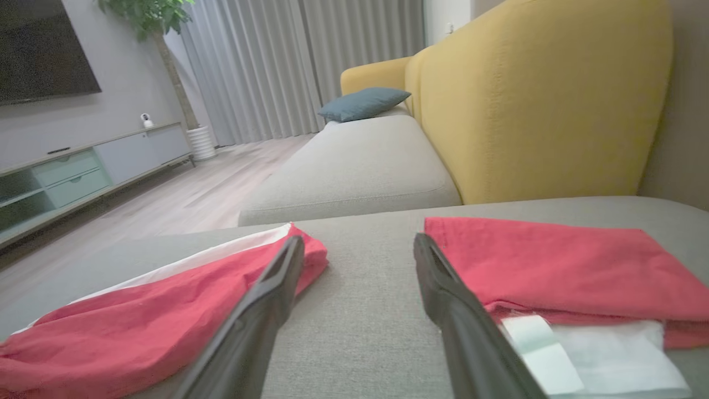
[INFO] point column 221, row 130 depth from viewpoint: 394.7 cm.
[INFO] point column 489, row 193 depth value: 54.8 cm.
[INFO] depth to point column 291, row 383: 20.8 cm.
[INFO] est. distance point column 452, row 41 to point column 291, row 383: 90.2 cm.
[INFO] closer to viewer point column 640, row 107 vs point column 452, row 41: Point column 640, row 107.
